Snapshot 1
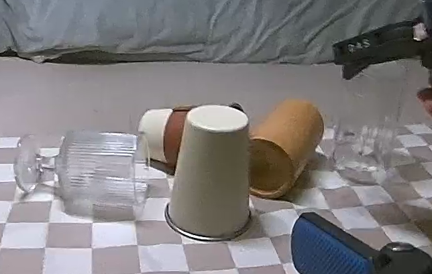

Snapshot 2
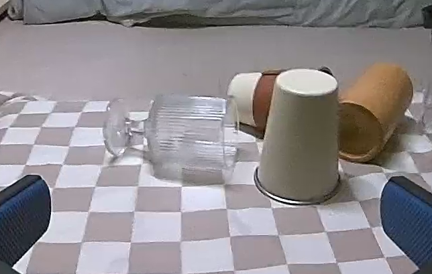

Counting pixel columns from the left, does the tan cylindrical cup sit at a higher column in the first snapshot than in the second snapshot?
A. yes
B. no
B. no
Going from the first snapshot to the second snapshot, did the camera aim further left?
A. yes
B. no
A. yes
